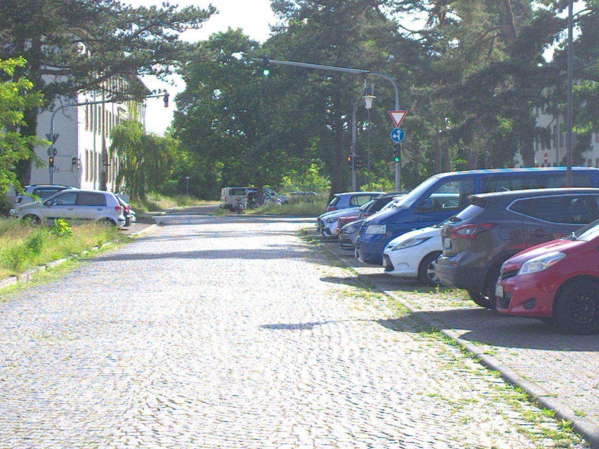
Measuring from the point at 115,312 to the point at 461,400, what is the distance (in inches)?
298

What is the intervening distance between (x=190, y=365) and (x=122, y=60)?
182 feet

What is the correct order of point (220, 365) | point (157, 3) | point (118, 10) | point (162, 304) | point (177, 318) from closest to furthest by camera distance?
point (220, 365), point (177, 318), point (162, 304), point (118, 10), point (157, 3)

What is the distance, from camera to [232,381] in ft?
38.5

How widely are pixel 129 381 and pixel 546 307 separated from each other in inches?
232

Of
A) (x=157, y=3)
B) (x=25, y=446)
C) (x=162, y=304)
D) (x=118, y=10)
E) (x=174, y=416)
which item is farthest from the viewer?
(x=157, y=3)

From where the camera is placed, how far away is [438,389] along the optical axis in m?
11.7

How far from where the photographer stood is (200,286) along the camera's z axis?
23.4 meters

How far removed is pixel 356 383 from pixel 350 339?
11.4 feet

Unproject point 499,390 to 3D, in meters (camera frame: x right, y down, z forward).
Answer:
(1.56, 1.29, 11.94)

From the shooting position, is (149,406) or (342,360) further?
(342,360)

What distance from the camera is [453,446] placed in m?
9.10

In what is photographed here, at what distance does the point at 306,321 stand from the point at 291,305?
7.51ft

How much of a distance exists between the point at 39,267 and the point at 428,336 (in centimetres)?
1292

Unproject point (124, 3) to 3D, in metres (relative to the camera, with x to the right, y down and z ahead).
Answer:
(-8.22, -10.28, 71.70)

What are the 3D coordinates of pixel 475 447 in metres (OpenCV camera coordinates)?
(1.05, 1.32, 9.10)

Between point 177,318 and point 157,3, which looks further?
point 157,3

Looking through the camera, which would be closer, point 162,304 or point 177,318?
point 177,318

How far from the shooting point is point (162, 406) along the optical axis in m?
10.2

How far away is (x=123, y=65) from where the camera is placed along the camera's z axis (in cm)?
6856

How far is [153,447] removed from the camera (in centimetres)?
871

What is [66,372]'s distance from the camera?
12.4 m

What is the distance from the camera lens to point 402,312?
787 inches
